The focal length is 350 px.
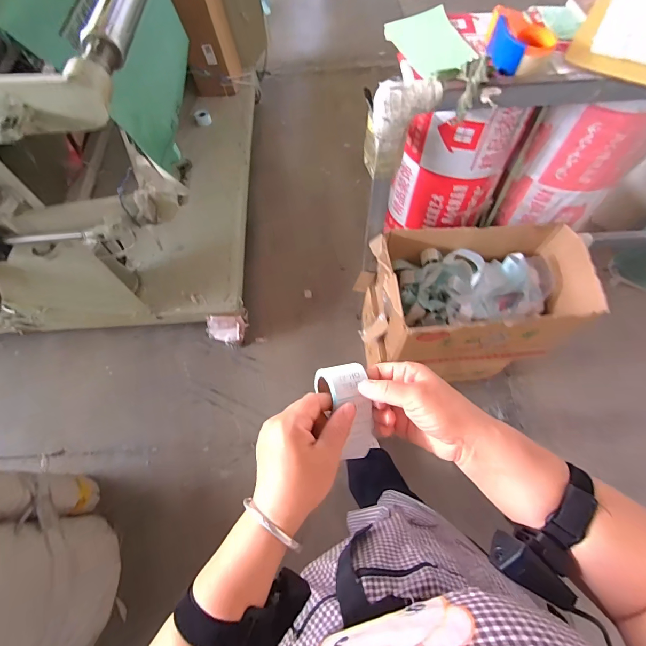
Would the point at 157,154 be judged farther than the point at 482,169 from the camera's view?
Yes

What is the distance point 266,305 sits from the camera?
1.547m

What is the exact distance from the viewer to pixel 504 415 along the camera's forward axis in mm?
1351

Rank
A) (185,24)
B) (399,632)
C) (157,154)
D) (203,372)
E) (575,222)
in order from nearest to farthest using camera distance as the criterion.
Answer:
(399,632) < (575,222) < (157,154) < (203,372) < (185,24)

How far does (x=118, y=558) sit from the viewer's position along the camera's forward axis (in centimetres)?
114.0

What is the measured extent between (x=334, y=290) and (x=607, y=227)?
123.0cm

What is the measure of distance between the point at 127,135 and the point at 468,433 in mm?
1193

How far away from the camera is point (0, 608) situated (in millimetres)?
748

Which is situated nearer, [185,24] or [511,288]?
[511,288]

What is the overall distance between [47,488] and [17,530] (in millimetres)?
151

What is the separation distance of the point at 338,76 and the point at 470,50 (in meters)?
1.611

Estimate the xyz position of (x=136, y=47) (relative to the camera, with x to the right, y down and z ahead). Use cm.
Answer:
(-59.8, -88.2, 113.2)

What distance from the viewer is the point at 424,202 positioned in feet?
3.445

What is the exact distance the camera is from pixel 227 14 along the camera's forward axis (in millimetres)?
1778

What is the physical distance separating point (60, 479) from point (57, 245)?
0.724m

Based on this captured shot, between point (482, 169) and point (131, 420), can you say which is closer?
point (482, 169)

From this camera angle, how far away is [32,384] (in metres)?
1.505

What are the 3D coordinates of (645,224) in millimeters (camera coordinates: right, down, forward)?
(1300, -397, 1423)

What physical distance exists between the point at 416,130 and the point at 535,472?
0.847 m

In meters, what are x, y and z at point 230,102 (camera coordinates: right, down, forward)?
(-0.496, -1.182, 1.891)

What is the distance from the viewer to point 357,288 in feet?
4.303

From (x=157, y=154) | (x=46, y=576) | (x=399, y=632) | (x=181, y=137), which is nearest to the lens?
(x=399, y=632)

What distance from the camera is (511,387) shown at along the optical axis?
1.407 m
